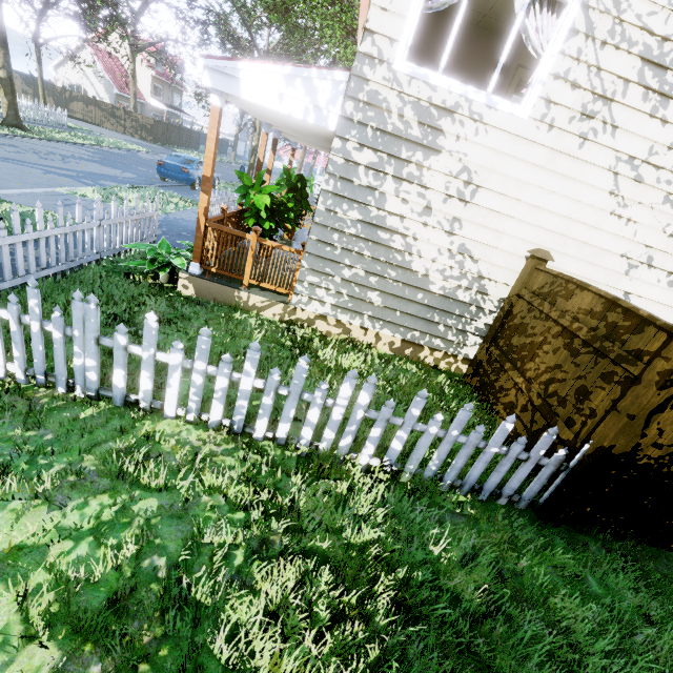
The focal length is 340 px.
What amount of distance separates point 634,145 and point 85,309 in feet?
23.5

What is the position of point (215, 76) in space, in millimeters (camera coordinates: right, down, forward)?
(-1685, -3610, 4668)

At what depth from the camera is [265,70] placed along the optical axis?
4.60 meters

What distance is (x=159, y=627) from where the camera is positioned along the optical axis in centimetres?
200

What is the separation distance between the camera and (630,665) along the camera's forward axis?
2.57 meters

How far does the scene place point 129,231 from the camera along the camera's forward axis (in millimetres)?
6785

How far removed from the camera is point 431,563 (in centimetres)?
294

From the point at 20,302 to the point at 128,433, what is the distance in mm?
2751

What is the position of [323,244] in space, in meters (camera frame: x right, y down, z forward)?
(-0.22, -1.52, 5.56)

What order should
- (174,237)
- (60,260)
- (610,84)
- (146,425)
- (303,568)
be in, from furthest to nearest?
(174,237) > (60,260) > (610,84) > (146,425) > (303,568)

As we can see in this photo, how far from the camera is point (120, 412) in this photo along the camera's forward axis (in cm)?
331

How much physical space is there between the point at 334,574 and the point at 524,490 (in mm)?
2866

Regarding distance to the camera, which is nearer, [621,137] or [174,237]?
[621,137]

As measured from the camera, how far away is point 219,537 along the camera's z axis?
242 centimetres

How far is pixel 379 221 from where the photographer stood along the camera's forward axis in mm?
5371

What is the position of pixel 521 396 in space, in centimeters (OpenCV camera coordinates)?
(261, 85, 476)

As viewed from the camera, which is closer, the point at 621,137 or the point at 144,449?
the point at 144,449

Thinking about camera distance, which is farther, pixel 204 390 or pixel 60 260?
pixel 60 260

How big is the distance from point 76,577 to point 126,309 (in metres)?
3.83

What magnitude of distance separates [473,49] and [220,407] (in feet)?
29.1

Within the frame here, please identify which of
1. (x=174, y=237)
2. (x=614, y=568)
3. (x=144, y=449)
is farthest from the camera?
(x=174, y=237)

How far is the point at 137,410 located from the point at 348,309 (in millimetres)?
3714

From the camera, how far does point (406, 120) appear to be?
4789mm
